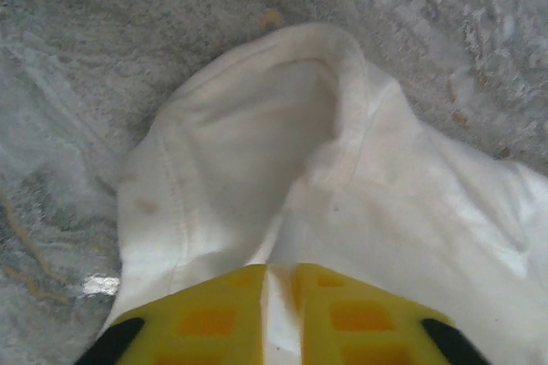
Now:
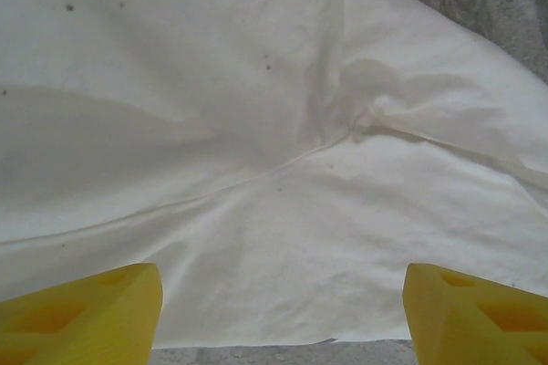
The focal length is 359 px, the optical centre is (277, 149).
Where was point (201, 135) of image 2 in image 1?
out of view
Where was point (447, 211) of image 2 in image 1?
out of view
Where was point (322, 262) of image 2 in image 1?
out of view
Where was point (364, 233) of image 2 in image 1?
out of view
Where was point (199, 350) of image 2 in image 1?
out of view
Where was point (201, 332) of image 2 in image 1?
out of view
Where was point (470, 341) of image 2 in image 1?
on the gripper
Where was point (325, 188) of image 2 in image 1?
out of view
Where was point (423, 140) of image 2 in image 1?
out of view
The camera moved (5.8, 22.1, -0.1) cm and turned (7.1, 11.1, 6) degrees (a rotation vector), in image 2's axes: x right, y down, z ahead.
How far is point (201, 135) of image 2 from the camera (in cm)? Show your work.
In image 1: out of view, so can't triangulate
Depth ~ 19.2 cm
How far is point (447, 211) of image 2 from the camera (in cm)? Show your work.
In image 1: out of view, so can't triangulate
Depth ~ 26.9 cm
